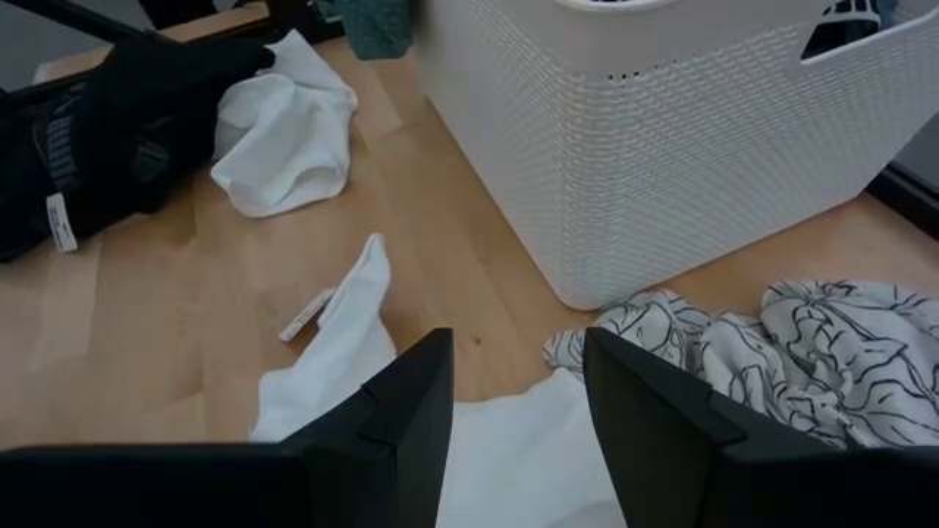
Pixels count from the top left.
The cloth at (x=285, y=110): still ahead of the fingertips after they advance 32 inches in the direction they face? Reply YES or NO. NO
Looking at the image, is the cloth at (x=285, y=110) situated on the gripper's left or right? That's left.
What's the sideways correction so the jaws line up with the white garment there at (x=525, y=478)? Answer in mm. Approximately 15 millimeters to the right.
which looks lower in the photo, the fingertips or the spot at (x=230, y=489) The spot at (x=230, y=489) is lower in the photo.
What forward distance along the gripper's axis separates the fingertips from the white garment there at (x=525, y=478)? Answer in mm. Approximately 97 millimeters.
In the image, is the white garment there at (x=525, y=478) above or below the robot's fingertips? In the image, the white garment there at (x=525, y=478) is below the robot's fingertips.
